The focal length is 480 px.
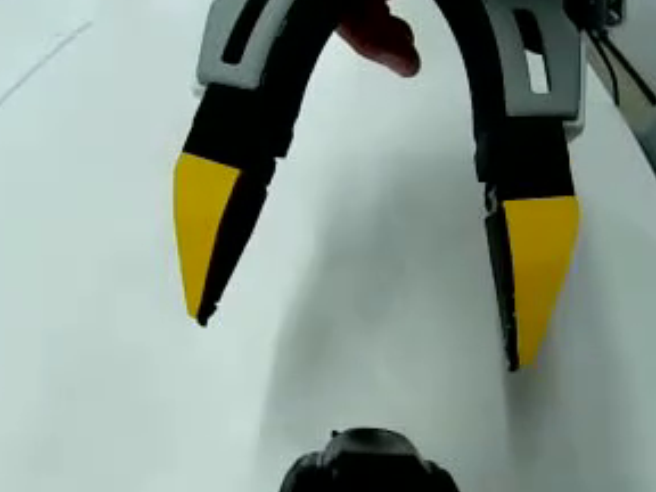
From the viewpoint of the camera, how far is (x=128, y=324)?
8.28 inches

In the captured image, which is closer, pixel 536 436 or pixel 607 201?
pixel 536 436

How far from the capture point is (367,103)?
1.105 feet

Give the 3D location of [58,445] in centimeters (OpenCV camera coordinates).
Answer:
(-11.6, 7.5, 16.9)

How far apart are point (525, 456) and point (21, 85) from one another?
21.56 inches

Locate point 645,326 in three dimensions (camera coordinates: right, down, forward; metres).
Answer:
(0.160, 0.033, 0.206)

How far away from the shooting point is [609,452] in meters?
0.162

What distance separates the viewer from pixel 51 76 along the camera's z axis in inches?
16.73

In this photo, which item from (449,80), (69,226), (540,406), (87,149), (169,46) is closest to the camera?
(540,406)

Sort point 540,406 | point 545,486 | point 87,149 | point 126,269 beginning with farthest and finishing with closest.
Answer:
point 87,149, point 126,269, point 540,406, point 545,486

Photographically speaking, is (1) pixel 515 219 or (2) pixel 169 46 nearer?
(1) pixel 515 219

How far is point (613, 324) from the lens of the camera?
207 mm

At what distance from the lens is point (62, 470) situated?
162mm

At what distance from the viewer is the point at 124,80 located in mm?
389

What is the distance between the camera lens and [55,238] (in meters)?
0.254

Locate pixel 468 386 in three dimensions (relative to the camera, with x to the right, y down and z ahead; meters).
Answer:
(0.057, 0.056, 0.186)

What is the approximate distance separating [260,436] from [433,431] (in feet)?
0.219

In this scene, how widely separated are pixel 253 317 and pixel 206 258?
7.6cm

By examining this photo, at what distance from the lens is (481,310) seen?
21.2 cm

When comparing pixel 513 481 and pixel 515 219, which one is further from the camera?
pixel 513 481

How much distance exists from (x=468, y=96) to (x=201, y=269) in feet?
0.924

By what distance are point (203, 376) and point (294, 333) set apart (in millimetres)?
43
